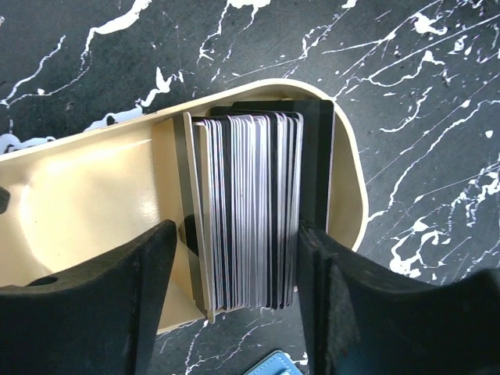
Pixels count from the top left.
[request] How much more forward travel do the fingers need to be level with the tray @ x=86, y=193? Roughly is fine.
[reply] Approximately 0.03m
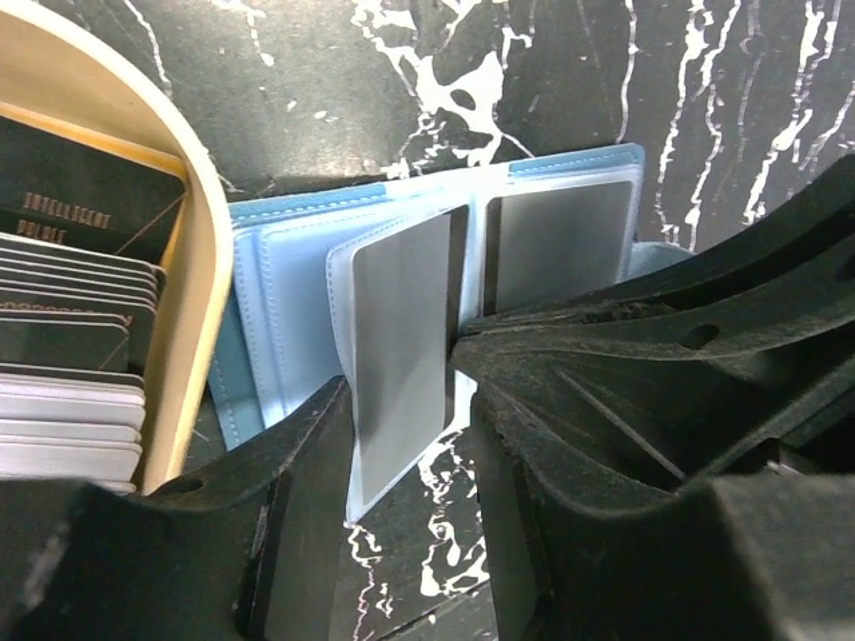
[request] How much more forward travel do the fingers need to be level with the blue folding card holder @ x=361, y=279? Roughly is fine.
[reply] Approximately 0.02m
